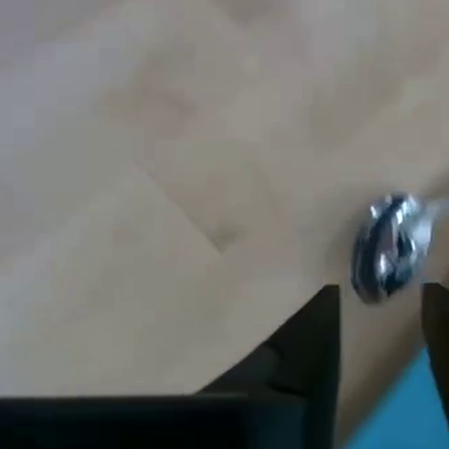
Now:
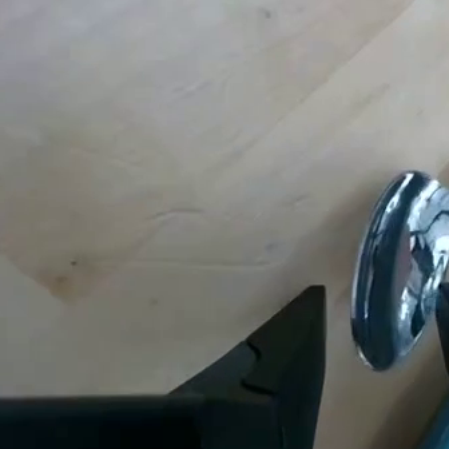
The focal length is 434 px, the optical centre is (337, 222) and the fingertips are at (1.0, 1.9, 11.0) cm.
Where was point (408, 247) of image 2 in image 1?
[390, 238]
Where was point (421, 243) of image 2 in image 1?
[402, 236]
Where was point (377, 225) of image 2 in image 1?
[368, 224]
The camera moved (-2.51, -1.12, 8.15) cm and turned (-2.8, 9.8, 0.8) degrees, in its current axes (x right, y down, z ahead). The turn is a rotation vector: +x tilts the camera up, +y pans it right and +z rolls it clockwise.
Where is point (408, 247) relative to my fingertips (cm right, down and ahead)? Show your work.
Match in image 1: (390, 238)
Lens distortion: small
With the camera's turn undone = (390, 238) rotated by (2.8, -9.8, -0.8) degrees = (316, 216)
Shift in x = 316 - 408 = -92 px
Pixels from centre = 316 - 337 = -21 px
Depth = (focal length · move right - pixels from centre · move ahead) / shift = (434 · (-2.51) - (-21) · 8.15) / (-92) = (-1089.34 - (-171.15)) / (-92) = -918.19 / (-92) = 10.0 cm
Right of the camera = (x - centre x) · depth / focal length = (408 - 337) · 10.0 / 434 = 1.6 cm
Down from the camera = (y - centre y) · depth / focal length = (247 - 222) · 10.0 / 434 = 0.6 cm
Offset = (right, down, depth) - fingertips = (1.6, 0.6, 10.0) - (1.0, 1.9, 11.0) = (0.6, -1.3, -1.0) cm
Between the fingers? maybe
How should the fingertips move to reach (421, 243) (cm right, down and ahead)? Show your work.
Match in image 1: (402, 236)
Lens distortion: small
With the camera's turn undone = (402, 236) rotated by (2.8, -9.8, -0.8) degrees = (327, 214)
Shift in x = 327 - 421 = -94 px
Pixels from centre = 327 - 337 = -10 px
Depth = (focal length · move right - pixels from centre · move ahead) / shift = (434 · (-2.51) - (-10) · 8.15) / (-94) = (-1089.34 - (-81.5)) / (-94) = -1007.84 / (-94) = 10.7 cm
Right of the camera = (x - centre x) · depth / focal length = (421 - 337) · 10.7 / 434 = 2.1 cm
Down from the camera = (y - centre y) · depth / focal length = (243 - 222) · 10.7 / 434 = 0.5 cm
Offset = (right, down, depth) - fingertips = (2.1, 0.5, 10.7) - (1.0, 1.9, 11.0) = (1.1, -1.4, -0.3) cm
Between the fingers? maybe
